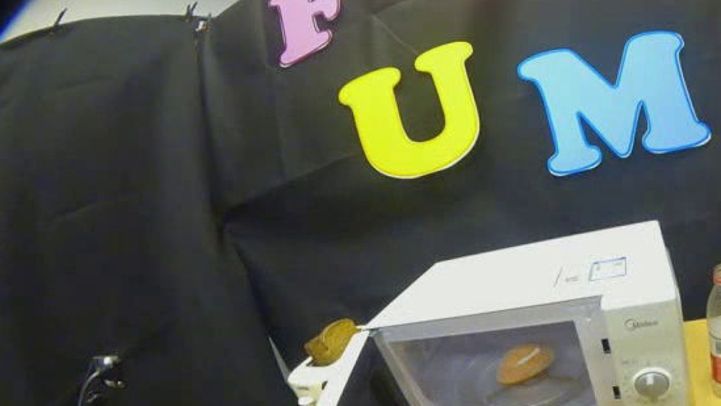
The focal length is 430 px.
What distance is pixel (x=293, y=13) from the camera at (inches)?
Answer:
Somewhere near 41.5 inches.
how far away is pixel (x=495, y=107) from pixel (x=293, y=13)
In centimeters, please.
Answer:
The distance is about 66.3 centimeters.
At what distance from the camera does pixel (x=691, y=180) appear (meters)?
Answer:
0.604 meters.
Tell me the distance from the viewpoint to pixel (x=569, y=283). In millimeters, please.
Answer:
Maybe 438 millimeters.
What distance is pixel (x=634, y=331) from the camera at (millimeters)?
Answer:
Pixel (x=634, y=331) sits about 329 millimeters away.
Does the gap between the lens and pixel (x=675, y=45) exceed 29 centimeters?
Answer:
yes
